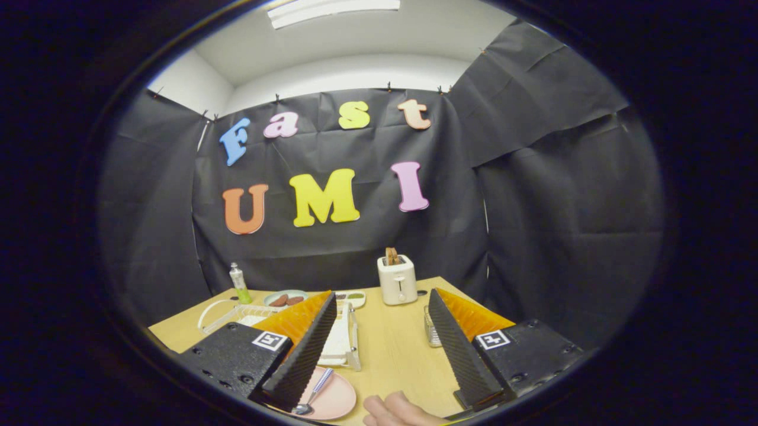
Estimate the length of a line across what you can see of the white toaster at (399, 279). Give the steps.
True size ≈ 12.1 cm
Edges: (379, 282), (415, 277)
Size in the image = sqrt((415 - 379)^2 + (282 - 277)^2) = 36 px
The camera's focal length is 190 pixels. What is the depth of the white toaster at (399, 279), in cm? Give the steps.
Depth = focal length * true size / size in the image = 190 * 12.1 / 36 = 63.9 cm
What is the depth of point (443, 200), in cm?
101.6
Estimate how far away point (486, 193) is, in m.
0.969
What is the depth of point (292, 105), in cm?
91.0
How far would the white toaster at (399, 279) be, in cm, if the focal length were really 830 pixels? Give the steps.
Depth = focal length * true size / size in the image = 830 * 12.1 / 36 = 279.0 cm
